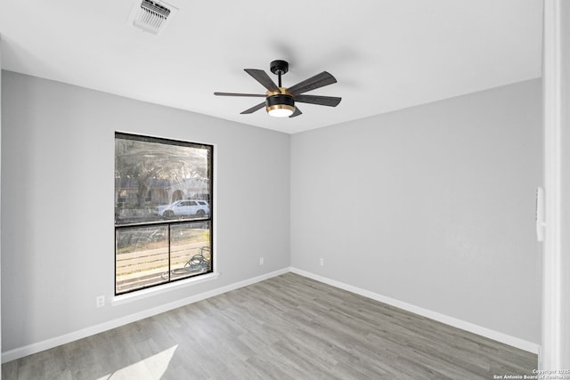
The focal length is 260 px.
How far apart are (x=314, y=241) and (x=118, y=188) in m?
3.00

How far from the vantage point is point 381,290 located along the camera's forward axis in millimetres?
3648

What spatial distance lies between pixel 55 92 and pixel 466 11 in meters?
3.54

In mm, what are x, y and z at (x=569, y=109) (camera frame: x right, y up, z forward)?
(517, 147, 480)

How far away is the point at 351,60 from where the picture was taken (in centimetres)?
221

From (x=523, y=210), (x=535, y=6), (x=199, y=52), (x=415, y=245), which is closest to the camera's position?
(x=535, y=6)

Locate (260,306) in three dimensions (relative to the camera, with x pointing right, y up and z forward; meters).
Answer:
(-0.32, -1.54, 3.49)

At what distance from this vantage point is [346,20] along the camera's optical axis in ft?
5.62

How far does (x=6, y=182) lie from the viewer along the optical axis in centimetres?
238

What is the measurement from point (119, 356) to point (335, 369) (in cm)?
198

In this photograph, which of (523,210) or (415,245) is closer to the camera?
(523,210)

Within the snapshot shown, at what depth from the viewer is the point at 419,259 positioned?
3297 mm

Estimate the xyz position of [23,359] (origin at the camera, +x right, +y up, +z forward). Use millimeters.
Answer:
(-2374, -1537, 2398)

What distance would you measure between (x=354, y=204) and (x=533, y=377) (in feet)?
8.10

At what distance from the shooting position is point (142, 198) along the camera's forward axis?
3305 millimetres

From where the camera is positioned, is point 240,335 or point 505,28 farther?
point 240,335

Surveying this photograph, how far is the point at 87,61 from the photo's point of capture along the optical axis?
2.26 meters

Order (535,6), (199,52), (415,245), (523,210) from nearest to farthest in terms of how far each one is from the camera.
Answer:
(535,6) < (199,52) < (523,210) < (415,245)

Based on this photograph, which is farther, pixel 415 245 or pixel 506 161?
pixel 415 245

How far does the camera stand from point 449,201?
3064 mm

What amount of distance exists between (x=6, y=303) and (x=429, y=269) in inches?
171

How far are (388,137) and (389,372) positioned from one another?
2.69 meters

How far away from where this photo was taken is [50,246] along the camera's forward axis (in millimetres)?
2590
